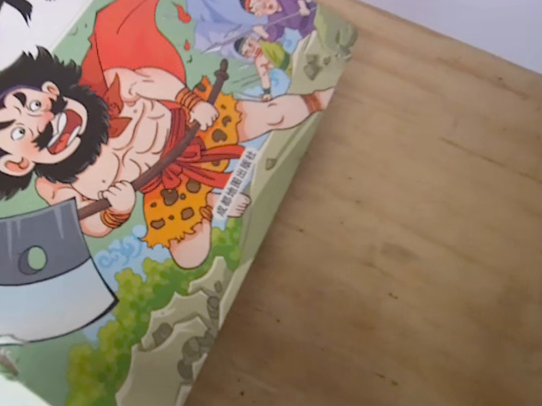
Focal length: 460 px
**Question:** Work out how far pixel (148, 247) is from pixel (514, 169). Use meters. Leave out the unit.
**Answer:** 0.148

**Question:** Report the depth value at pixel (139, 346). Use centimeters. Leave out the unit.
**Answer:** 13.1

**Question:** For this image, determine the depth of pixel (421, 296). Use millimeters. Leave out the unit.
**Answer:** 180

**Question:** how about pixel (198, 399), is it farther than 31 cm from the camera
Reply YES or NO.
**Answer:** NO.

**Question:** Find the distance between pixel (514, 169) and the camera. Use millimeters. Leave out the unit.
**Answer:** 217

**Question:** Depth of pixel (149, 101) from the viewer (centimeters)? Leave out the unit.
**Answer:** 16.4

